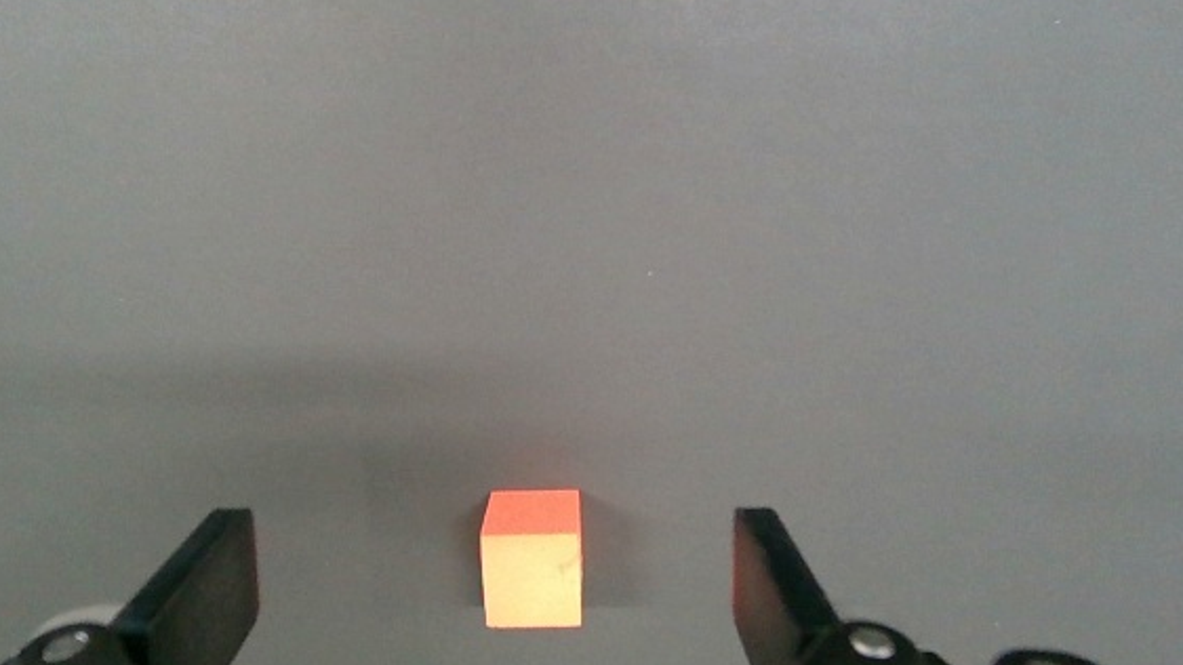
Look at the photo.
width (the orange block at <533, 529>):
6.3cm
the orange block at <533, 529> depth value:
51.5cm
